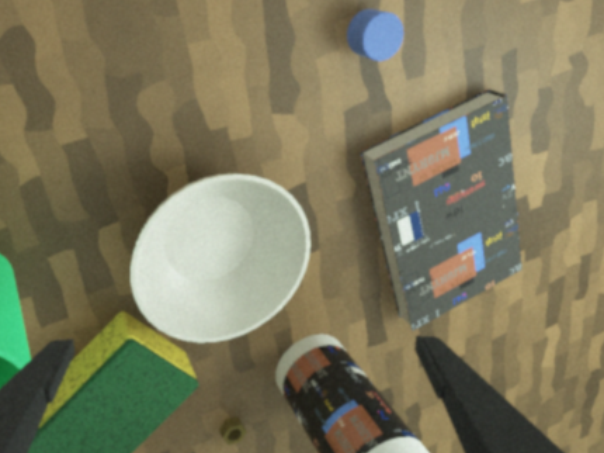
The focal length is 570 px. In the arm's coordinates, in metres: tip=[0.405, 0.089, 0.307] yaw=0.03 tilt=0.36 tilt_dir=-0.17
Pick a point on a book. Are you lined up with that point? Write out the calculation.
Book: pixel (447, 206)
Going straight down, the gripper lands at: (113, 115)
Offset right in the image ≈ 0.252 m
Offset up in the image ≈ -0.096 m
Image right, in the arm's axes = (cos(yaw), sin(yaw)) = (cos(0.03), sin(0.03)) = (1.000, 0.030)
Image up, in the arm's axes = (-sin(yaw), cos(yaw)) = (-0.030, 1.000)
Move = offset right × image right + offset up × image up = 0.252 × (1.000, 0.030) + (-0.096) × (-0.030, 1.000) = (0.255, -0.088) m
Target = tip + move = (0.405, 0.089) + (0.255, -0.088) = (0.660, 0.001) m
Length of the move = √(0.255² + (-0.088)²) = 0.270 m
Lined up (within 0.02 m)? 0.270 ≥ 0.02, so no
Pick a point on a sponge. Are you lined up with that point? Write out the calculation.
Sponge: pixel (111, 401)
Going straight down, the gripper lands at: (113, 115)
Offset right in the image ≈ -0.025 m
Offset up in the image ≈ -0.189 m
Image right, in the arm's axes = (cos(yaw), sin(yaw)) = (cos(0.03), sin(0.03)) = (1.000, 0.030)
Image up, in the arm's axes = (-sin(yaw), cos(yaw)) = (-0.030, 1.000)
Move = offset right × image right + offset up × image up = -0.025 × (1.000, 0.030) + (-0.189) × (-0.030, 1.000) = (-0.019, -0.190) m
Target = tip + move = (0.405, 0.089) + (-0.019, -0.190) = (0.386, -0.101) m
Length of the move = √((-0.019)² + (-0.190)²) = 0.191 m
Lined up (within 0.02 m)? 0.191 ≥ 0.02, so no
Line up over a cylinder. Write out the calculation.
Cylinder: pixel (375, 34)
Going straight down, the gripper lands at: (113, 115)
Offset right in the image ≈ 0.171 m
Offset up in the image ≈ 0.043 m
Image right, in the arm's axes = (cos(yaw), sin(yaw)) = (cos(0.03), sin(0.03)) = (1.000, 0.030)
Image up, in the arm's axes = (-sin(yaw), cos(yaw)) = (-0.030, 1.000)
Move = offset right × image right + offset up × image up = 0.171 × (1.000, 0.030) + 0.043 × (-0.030, 1.000) = (0.170, 0.048) m
Target = tip + move = (0.405, 0.089) + (0.170, 0.048) = (0.575, 0.137) m
Length of the move = √(0.170² + 0.048²) = 0.177 m
Lined up before the move (within 0.02 m)? 0.177 ≥ 0.02, so no
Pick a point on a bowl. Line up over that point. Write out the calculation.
Bowl: pixel (219, 258)
Going straight down, the gripper lands at: (113, 115)
Offset right in the image ≈ 0.066 m
Offset up in the image ≈ -0.114 m
Image right, in the arm's axes = (cos(yaw), sin(yaw)) = (cos(0.03), sin(0.03)) = (1.000, 0.030)
Image up, in the arm's axes = (-sin(yaw), cos(yaw)) = (-0.030, 1.000)
Move = offset right × image right + offset up × image up = 0.066 × (1.000, 0.030) + (-0.114) × (-0.030, 1.000) = (0.069, -0.112) m
Target = tip + move = (0.405, 0.089) + (0.069, -0.112) = (0.474, -0.023) m
Length of the move = √(0.069² + (-0.112)²) = 0.132 m
Lined up before the move (within 0.02 m)? 0.132 ≥ 0.02, so no
